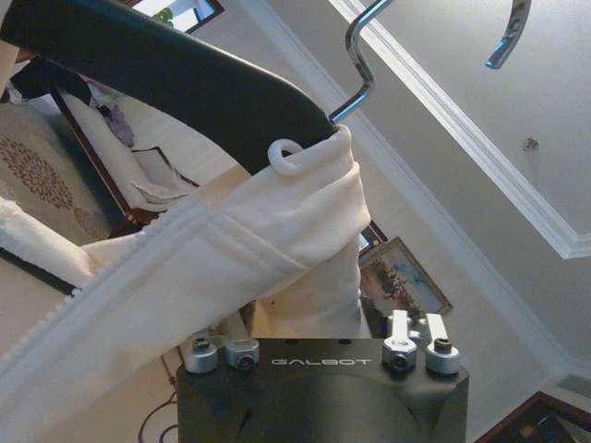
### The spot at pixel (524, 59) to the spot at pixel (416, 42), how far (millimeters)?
Close to 816 mm.

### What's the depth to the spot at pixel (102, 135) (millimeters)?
About 3070 mm.

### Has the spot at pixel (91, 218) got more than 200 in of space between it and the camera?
No

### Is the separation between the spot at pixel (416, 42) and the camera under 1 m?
No

